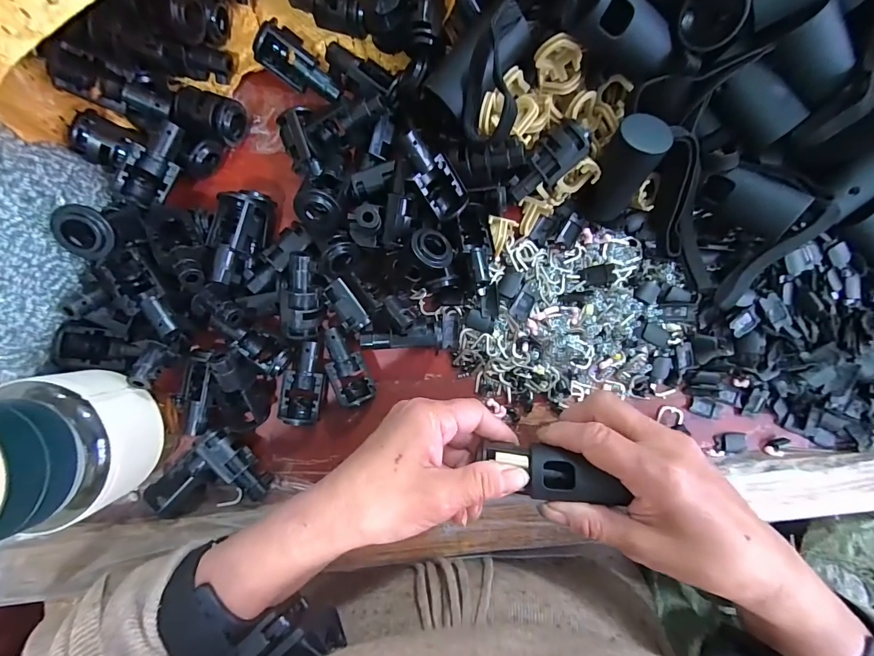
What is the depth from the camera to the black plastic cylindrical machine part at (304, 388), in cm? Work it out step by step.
Edges: (312, 340), (296, 425)
Actual size across the line of sight ≈ 5.7 cm
Size in pixels = sqrt((312 - 296)^2 + (425 - 340)^2) = 86 px
Focal length ≈ 390 px
Distance from the camera = focal length * actual size / size in pixels = 390 * 5.7 / 86 = 25.8 cm
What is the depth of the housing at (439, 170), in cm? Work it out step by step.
Edges: (405, 133), (459, 214)
Actual size across the line of sight ≈ 5.7 cm
Size in pixels = sqrt((459 - 405)^2 + (214 - 133)^2) = 97 px
Distance from the camera = focal length * actual size / size in pixels = 390 * 5.7 / 97 = 22.9 cm
